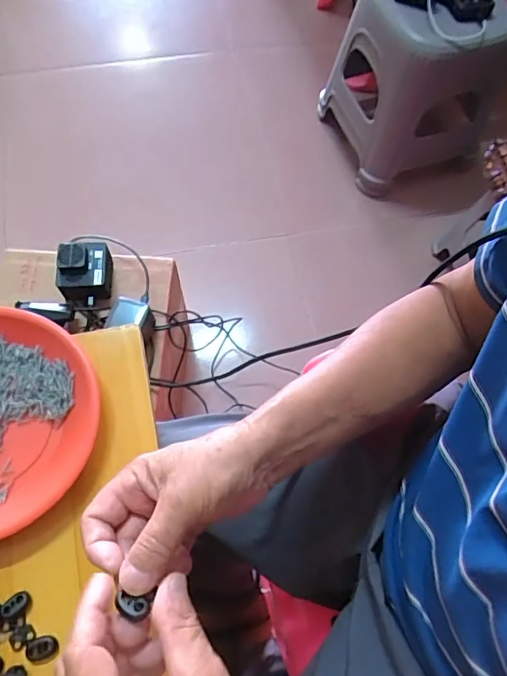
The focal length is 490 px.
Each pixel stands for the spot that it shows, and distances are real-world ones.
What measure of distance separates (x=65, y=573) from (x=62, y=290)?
0.476 metres

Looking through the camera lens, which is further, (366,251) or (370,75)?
(370,75)

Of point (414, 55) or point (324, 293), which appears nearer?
point (414, 55)

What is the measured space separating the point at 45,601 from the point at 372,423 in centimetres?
28.7

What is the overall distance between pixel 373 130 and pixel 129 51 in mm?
1304

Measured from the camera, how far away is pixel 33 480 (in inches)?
15.67

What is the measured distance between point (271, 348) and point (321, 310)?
14.6 centimetres

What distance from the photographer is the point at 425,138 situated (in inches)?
41.99

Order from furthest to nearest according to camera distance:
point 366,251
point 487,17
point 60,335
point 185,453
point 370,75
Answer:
point 370,75
point 366,251
point 487,17
point 60,335
point 185,453

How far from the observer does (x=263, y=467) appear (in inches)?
12.88

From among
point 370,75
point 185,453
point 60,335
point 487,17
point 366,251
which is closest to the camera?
point 185,453

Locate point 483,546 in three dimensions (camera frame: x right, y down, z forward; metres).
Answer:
(0.150, 0.136, 0.307)

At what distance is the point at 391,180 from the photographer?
1.135 m

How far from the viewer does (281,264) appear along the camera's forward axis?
1113 millimetres

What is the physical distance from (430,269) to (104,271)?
76.8cm

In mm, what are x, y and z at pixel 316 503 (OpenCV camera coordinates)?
(61, 159, 459)

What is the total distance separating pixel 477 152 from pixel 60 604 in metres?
1.222

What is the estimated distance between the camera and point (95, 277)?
752mm

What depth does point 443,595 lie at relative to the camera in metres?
0.349

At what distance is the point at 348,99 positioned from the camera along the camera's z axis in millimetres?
1227

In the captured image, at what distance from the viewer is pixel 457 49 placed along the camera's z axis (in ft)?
3.073

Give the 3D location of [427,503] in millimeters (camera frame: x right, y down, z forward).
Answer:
(140, 134, 382)

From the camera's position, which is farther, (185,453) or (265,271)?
(265,271)
